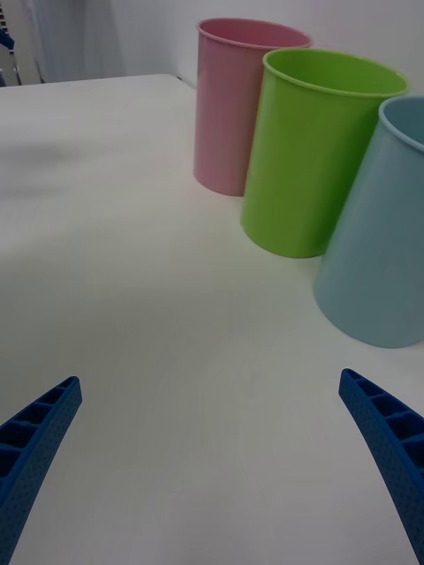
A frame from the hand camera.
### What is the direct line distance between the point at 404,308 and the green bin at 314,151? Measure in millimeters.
~192 mm

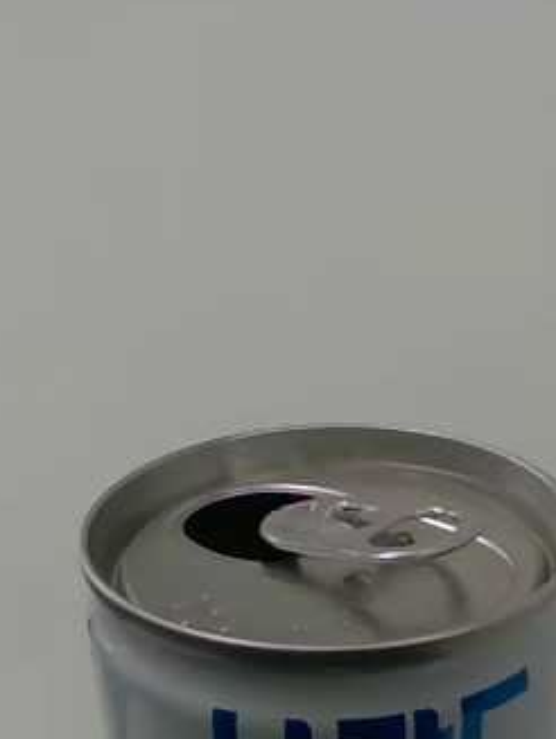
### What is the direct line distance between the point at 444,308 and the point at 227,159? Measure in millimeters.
~161 mm

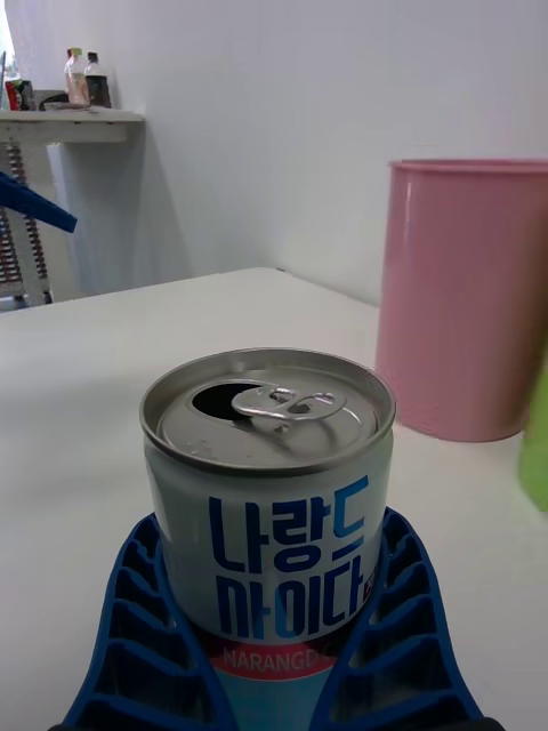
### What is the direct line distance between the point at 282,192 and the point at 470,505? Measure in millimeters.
~703 mm

